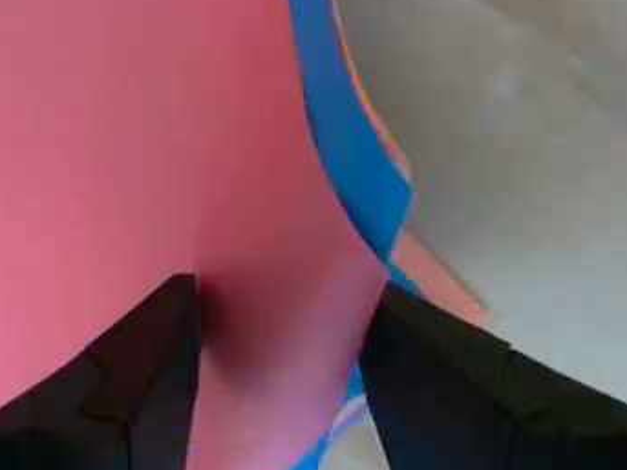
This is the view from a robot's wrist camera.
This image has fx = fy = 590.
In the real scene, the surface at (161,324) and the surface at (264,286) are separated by 3.2 centimeters, point to point.
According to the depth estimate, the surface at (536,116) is 10.4 centimeters from the camera.
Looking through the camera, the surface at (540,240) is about 11.3 centimeters away.
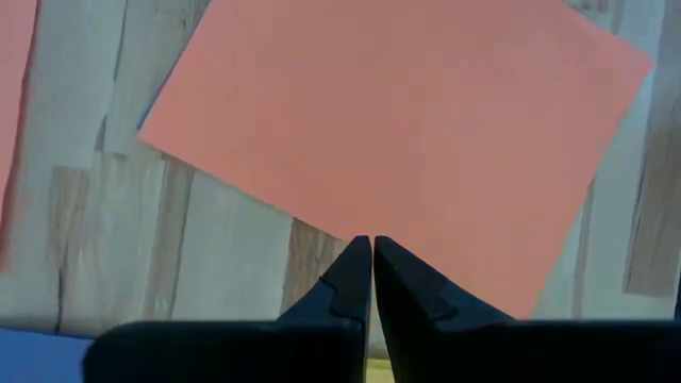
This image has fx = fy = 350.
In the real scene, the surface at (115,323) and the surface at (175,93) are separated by 15.6 centimeters, point to point.
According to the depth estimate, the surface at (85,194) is 21.8 centimeters from the camera.
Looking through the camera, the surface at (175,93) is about 22.4 centimeters away.
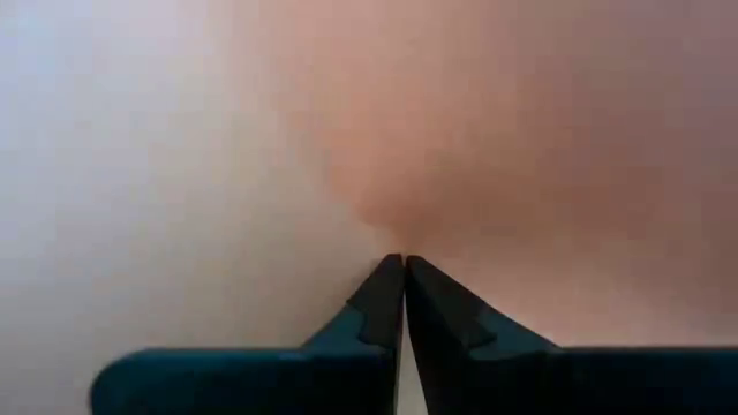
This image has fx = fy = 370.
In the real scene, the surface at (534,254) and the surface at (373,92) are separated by 7.8 centimeters, point to point.
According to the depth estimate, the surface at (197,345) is 8.0 centimeters from the camera.
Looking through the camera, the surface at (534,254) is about 13.0 centimeters away.
